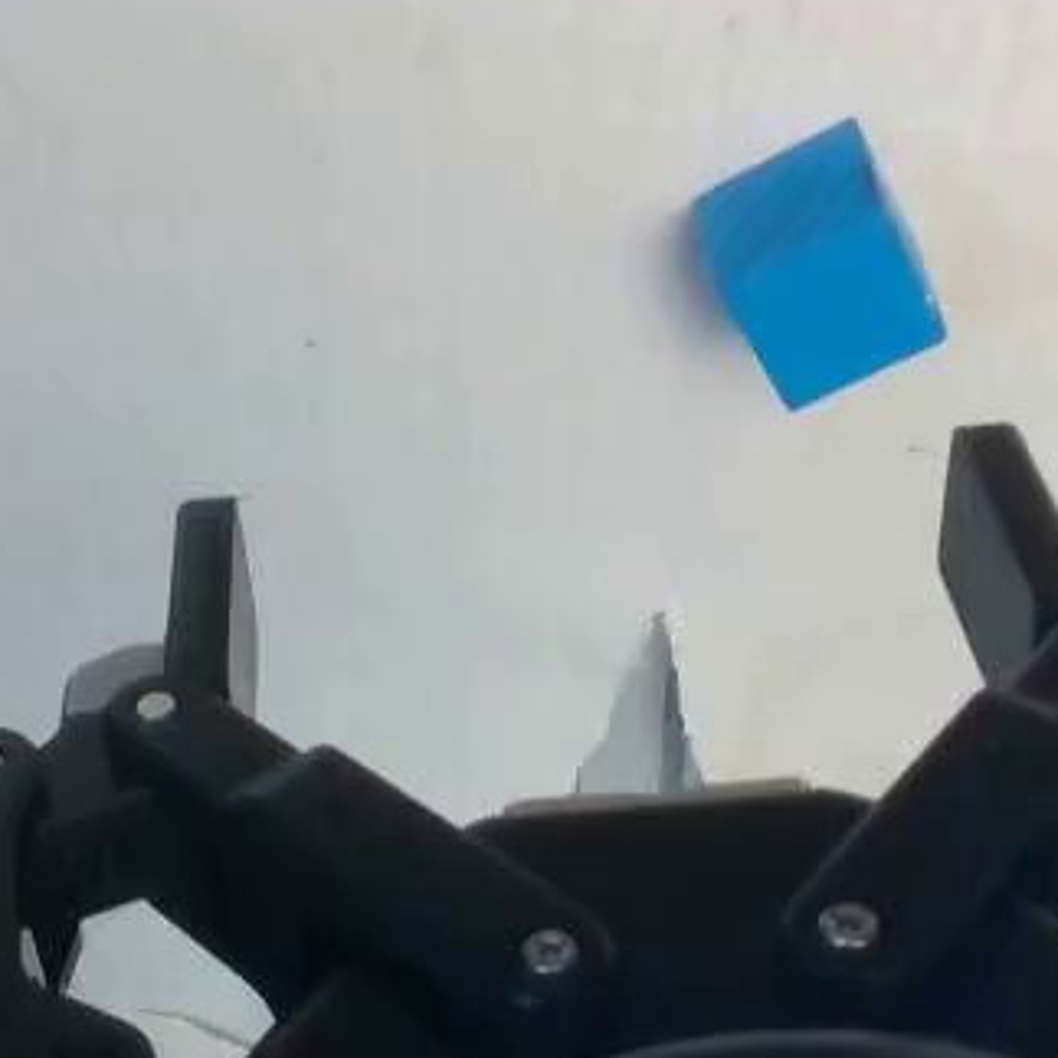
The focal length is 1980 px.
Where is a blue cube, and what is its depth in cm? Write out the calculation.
Pixel: (810, 250)
Edges: (766, 162), (866, 375)
Span in pixels = √((866 − 766)² + (375 − 162)²) = 235 px
Actual span ≈ 6.7 cm
Depth = focal length × actual span / span in pixels = 1980 × 6.7 / 235 = 56.5 cm
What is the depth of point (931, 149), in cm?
57.1
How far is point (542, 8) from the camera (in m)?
0.543
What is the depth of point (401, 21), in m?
0.546
